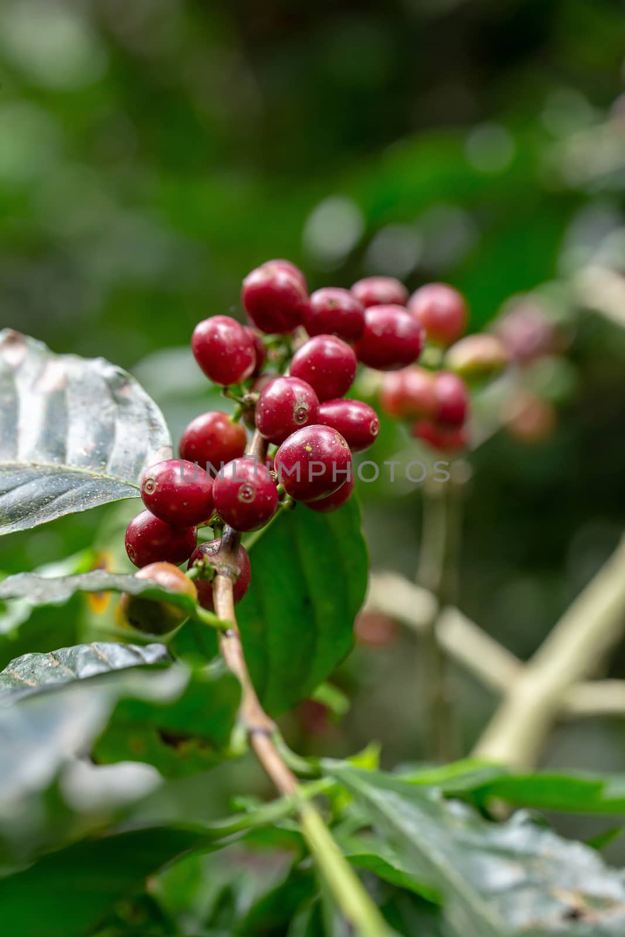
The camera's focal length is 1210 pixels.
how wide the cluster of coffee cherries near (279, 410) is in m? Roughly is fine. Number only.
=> 0.04
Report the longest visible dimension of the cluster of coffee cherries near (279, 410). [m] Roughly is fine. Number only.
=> 0.08
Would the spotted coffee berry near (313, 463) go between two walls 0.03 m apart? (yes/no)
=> yes
